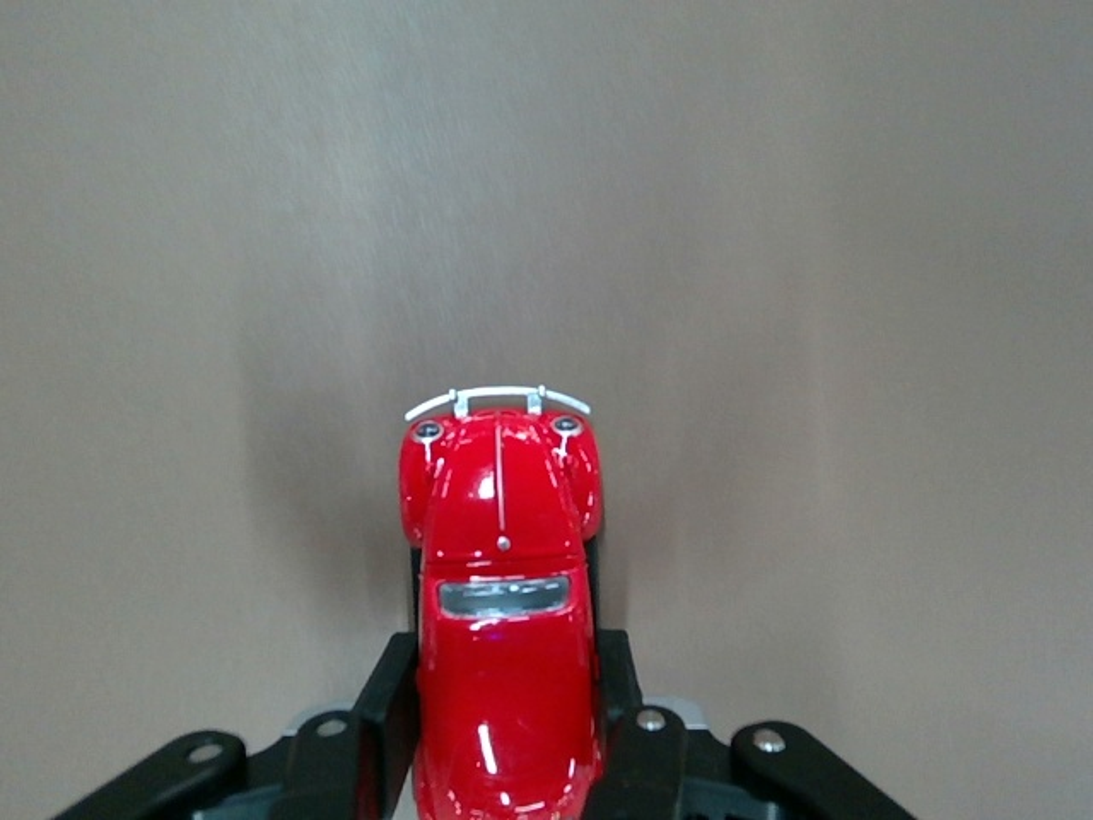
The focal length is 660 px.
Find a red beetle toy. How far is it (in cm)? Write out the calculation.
Location: (499, 479)
Edges: (415, 603), (593, 603)
Size in the image = 593 - 415 = 178 px
Real size ≈ 3.5 cm
Depth = focal length × real size / size in the image = 660 × 3.5 / 178 = 13.0 cm
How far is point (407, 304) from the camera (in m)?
0.161
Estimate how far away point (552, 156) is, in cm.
16.3
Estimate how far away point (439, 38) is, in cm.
16.1
